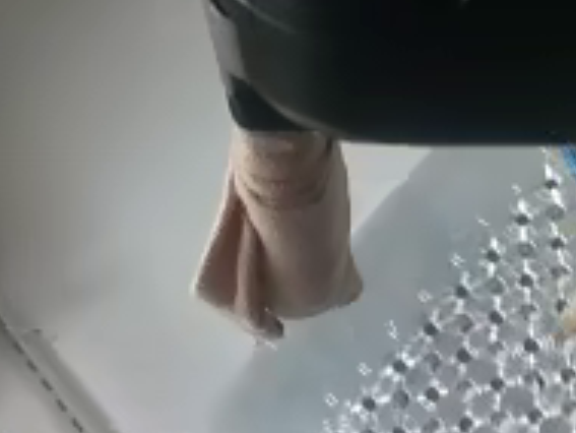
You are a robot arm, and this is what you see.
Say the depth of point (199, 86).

It's roughly 1577 millimetres from the lens.

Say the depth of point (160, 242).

It's roughly 1465 millimetres from the lens.

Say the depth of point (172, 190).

It's roughly 1500 millimetres from the lens.

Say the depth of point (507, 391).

It's roughly 349 millimetres from the lens.

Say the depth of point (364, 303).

It's roughly 401 millimetres from the lens.

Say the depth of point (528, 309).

It's roughly 362 millimetres from the lens.

